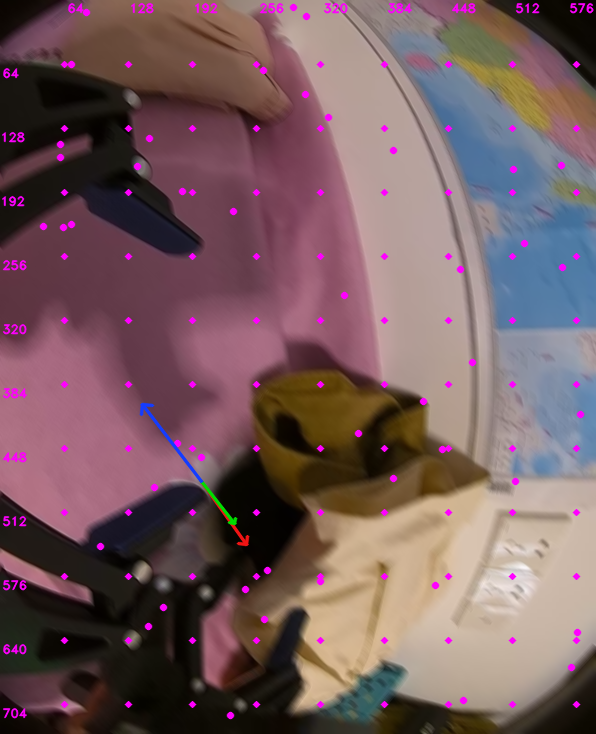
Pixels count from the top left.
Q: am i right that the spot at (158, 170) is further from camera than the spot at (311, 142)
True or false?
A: False.
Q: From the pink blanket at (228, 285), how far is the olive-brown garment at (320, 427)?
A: Approximately 12.2 cm.
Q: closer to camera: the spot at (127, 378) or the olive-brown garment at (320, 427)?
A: The spot at (127, 378).
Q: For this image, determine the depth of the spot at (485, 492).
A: Approximately 20.9 cm.
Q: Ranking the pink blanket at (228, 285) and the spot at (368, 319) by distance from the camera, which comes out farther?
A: The spot at (368, 319).
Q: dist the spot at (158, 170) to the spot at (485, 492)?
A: Approximately 39.9 cm.
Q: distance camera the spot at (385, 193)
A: Approximately 23.4 cm.
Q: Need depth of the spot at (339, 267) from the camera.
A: Approximately 26.0 cm.
